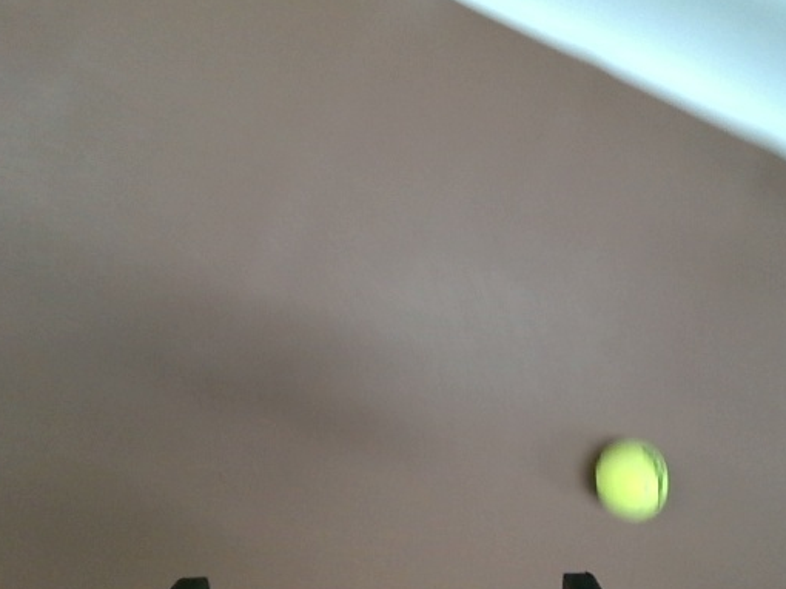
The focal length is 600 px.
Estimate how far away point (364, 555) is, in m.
0.585
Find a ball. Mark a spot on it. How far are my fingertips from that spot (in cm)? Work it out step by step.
Where the fingertips would meet: pixel (388, 583), depth: about 16.4 cm
Ball: pixel (631, 467), depth: about 54.9 cm
Forward = object depth - fingertip depth = 54.9 - 16.4 = 38.5 cm
Right of the fingertips: about 19.8 cm
Down from the fingertips: about 3.4 cm
Total distance = sqrt(forward^2 + right^2 + down^2) = sqrt(38.5^2 + 19.8^2 + 3.4^2) = 43.4 cm
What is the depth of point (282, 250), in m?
0.553
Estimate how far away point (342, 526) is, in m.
0.581
